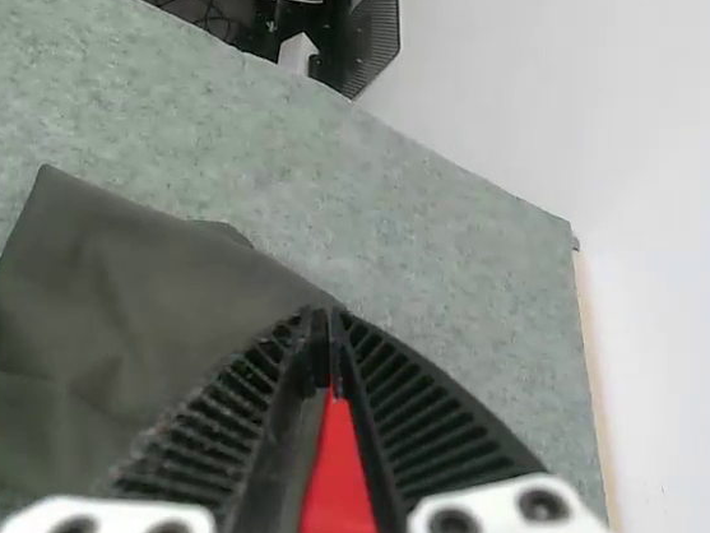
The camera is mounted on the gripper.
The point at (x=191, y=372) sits 0.31 m from the camera.
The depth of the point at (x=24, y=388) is 0.26 m.
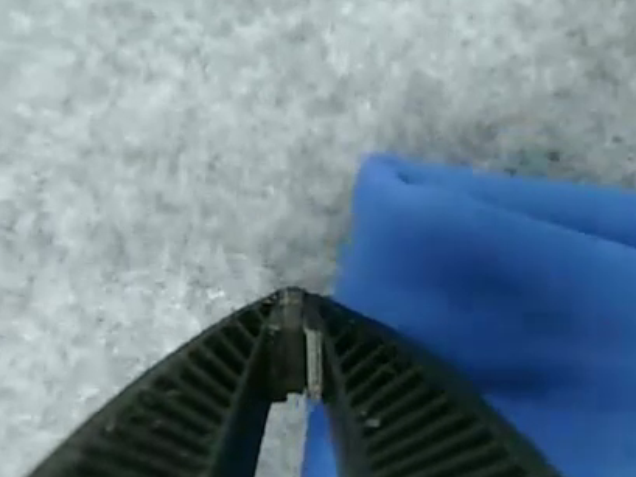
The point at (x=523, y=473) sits 0.09 m from the camera.
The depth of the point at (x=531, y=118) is 0.15 m.
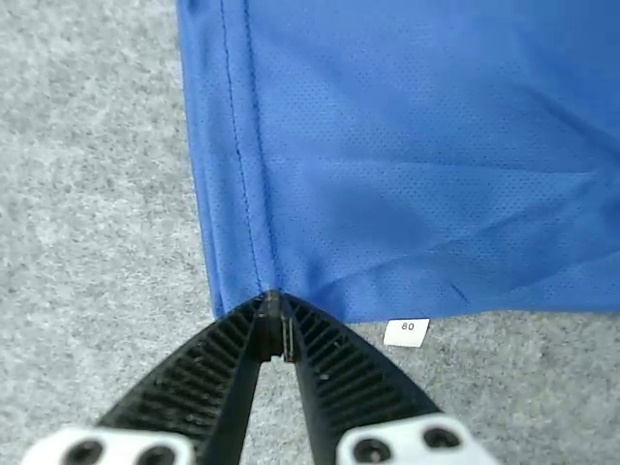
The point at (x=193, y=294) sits 0.16 m from the camera.
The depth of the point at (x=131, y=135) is 0.15 m.
